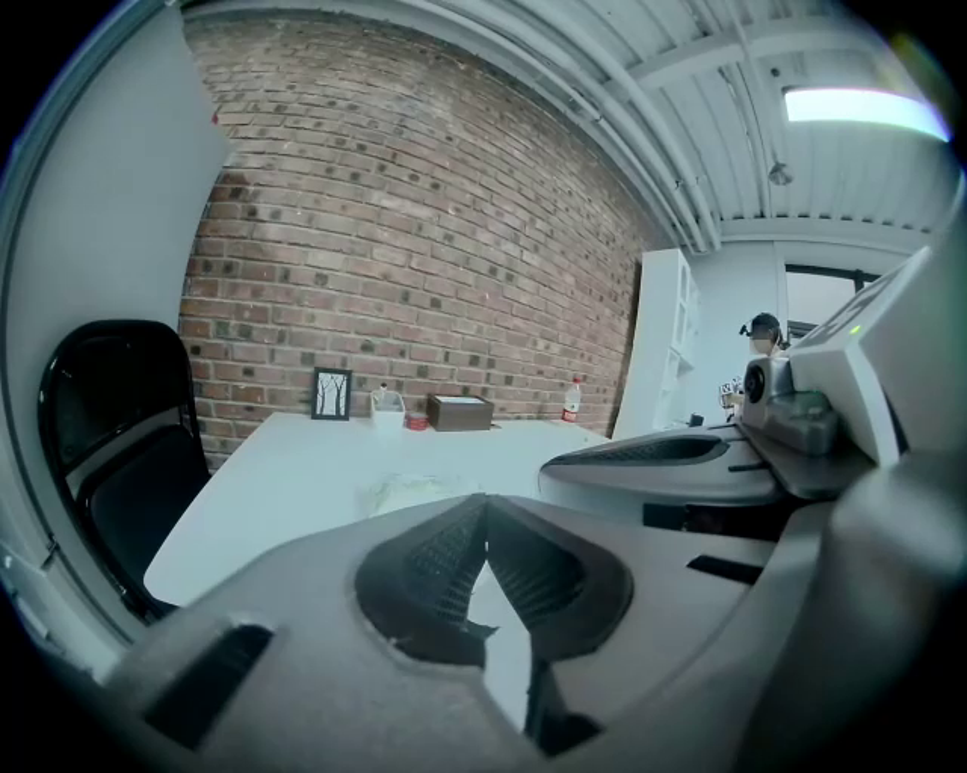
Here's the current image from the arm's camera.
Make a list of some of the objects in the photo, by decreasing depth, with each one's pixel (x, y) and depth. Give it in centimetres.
white shelf: [667, 329], 113.0 cm
plastic bottle: [571, 403], 93.0 cm
brown tissue box: [444, 414], 68.2 cm
red container: [417, 421], 66.0 cm
black picture frame: [337, 382], 60.5 cm
white basket: [389, 417], 60.0 cm

